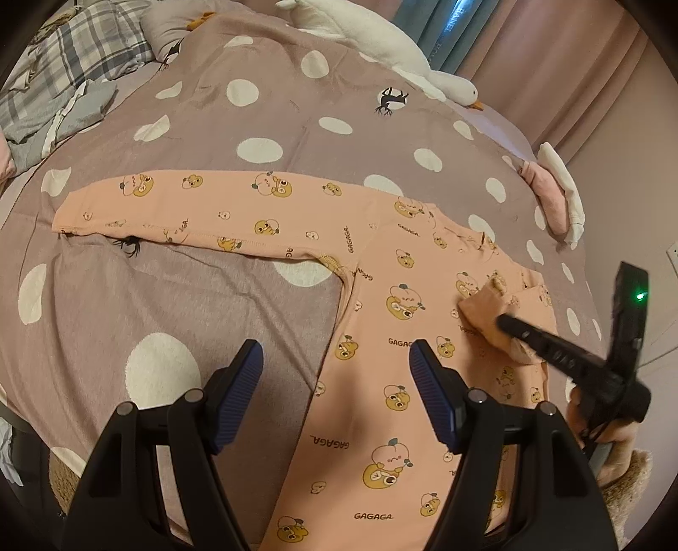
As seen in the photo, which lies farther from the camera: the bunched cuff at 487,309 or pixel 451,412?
the bunched cuff at 487,309
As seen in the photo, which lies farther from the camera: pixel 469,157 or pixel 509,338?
pixel 469,157
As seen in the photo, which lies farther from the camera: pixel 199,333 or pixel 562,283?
pixel 562,283
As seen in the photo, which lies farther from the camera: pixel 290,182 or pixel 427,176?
pixel 427,176
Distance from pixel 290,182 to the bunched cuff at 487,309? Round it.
28 cm
